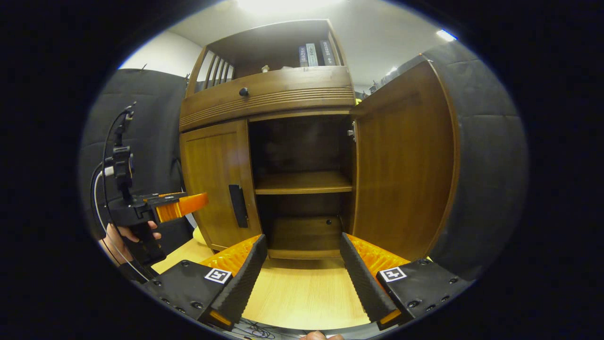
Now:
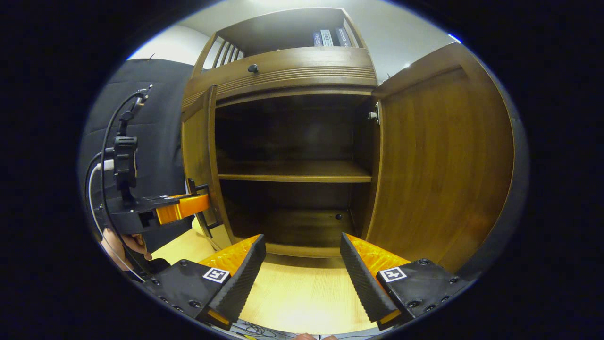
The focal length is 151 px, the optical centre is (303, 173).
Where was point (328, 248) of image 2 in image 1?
[322, 250]
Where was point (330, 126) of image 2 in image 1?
[317, 139]
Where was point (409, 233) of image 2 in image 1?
[381, 234]
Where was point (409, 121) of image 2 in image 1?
[377, 140]
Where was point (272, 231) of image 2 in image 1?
[272, 238]
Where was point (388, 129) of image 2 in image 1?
[362, 145]
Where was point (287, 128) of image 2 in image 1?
[278, 142]
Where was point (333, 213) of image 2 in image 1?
[325, 219]
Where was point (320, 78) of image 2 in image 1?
[303, 101]
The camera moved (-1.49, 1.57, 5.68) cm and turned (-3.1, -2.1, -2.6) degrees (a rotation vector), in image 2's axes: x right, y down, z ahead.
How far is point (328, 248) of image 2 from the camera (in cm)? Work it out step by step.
Match in image 1: (322, 250)
Lens distortion: too large to triangulate
Estimated depth ≈ 45.0 cm
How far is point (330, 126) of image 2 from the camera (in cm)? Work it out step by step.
Match in image 1: (317, 139)
Lens distortion: too large to triangulate
Estimated depth ≈ 62.4 cm
